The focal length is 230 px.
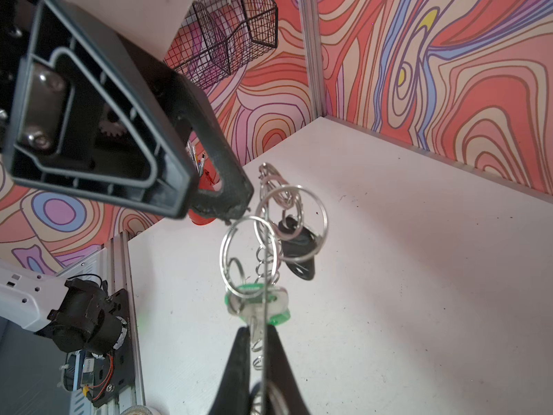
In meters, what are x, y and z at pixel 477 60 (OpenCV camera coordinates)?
(0.348, -0.240, 0.444)

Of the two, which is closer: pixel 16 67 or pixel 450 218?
pixel 16 67

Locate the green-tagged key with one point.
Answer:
[277, 305]

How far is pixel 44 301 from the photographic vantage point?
0.31m

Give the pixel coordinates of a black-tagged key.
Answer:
[299,248]

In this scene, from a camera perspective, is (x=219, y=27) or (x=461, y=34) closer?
(x=461, y=34)

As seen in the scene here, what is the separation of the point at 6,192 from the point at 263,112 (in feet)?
2.21

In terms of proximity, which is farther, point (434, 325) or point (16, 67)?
point (434, 325)

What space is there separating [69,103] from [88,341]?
0.44 metres

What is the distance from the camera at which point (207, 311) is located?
16.93 inches

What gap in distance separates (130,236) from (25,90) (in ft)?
2.23

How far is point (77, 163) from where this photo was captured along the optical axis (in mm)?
90

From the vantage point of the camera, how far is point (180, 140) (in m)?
0.08

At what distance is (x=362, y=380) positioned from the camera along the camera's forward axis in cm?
32.1

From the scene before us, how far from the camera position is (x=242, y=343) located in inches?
3.18

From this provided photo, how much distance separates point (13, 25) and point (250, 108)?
66.1 cm

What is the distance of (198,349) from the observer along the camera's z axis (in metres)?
0.39

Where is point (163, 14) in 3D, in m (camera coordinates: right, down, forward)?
(-0.060, -0.095, 0.117)

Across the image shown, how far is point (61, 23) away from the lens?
0.264ft
